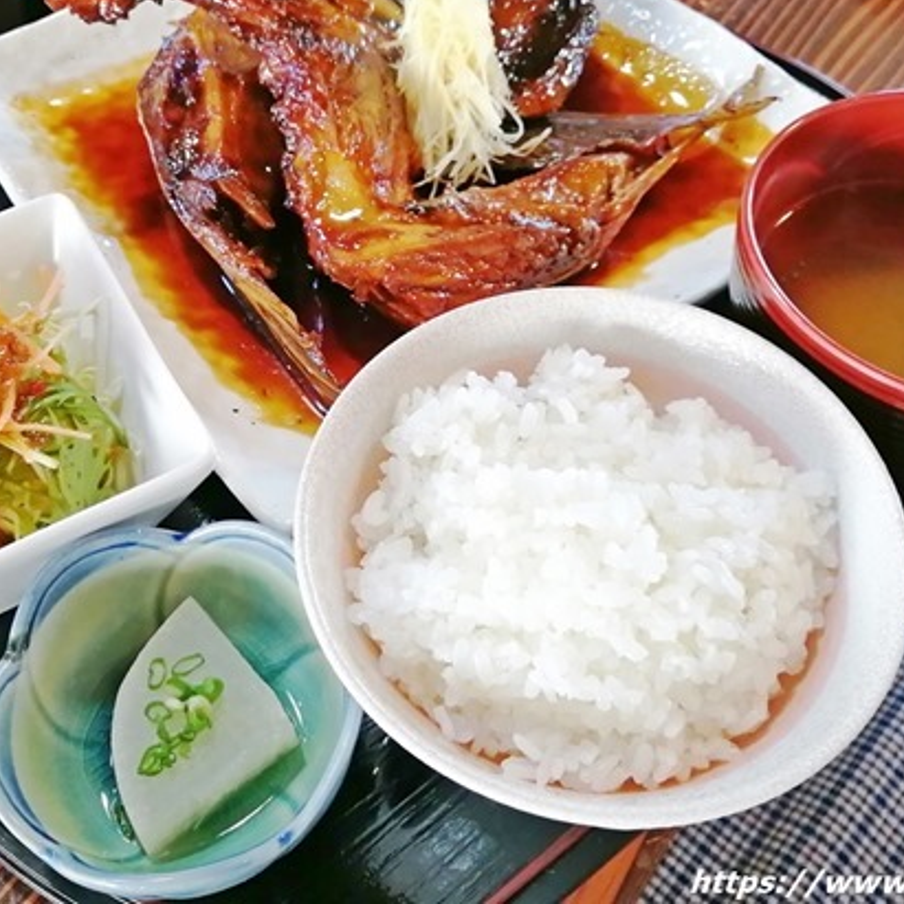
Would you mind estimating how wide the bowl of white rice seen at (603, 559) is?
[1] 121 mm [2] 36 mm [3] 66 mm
[1]

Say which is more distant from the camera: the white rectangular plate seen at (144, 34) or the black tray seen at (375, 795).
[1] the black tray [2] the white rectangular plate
[2]

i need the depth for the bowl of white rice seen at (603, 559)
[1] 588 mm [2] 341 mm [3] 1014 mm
[2]

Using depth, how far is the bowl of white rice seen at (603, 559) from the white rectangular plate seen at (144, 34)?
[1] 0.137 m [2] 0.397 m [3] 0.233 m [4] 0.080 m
[3]

